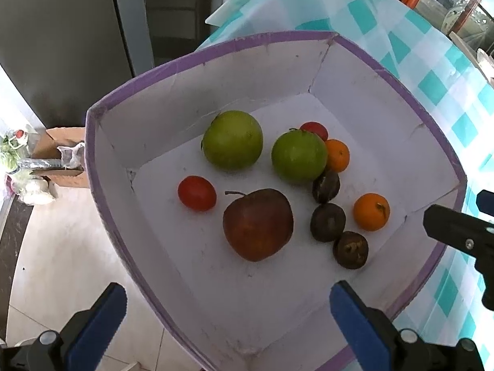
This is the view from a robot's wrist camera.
1. Does the red apple measure more than 1.3 inches in width? Return a boolean.
True
2. Given that the red apple won't move, must the white box seen at (166, 111) go left or right to reach it?
right
3. If someone slid the red apple over to the white box seen at (166, 111), would it travel up or down in the frame?
up
